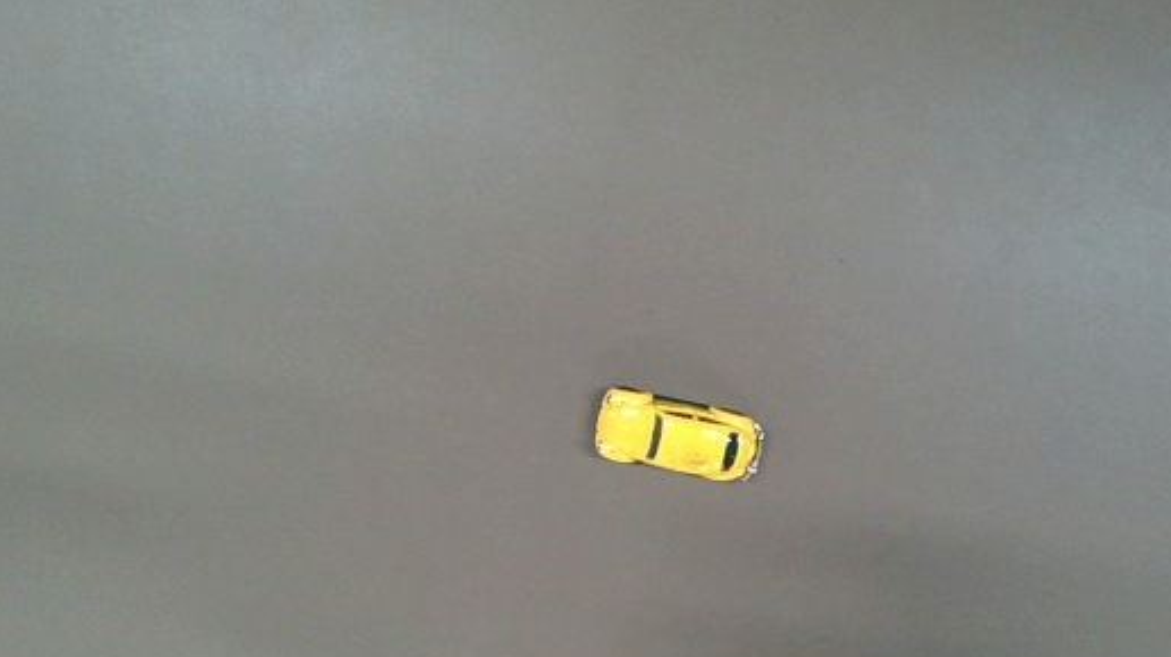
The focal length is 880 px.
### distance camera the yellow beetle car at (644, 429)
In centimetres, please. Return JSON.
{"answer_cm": 56}

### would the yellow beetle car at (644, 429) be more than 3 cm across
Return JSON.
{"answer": true}

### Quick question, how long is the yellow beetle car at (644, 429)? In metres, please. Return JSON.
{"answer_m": 0.11}

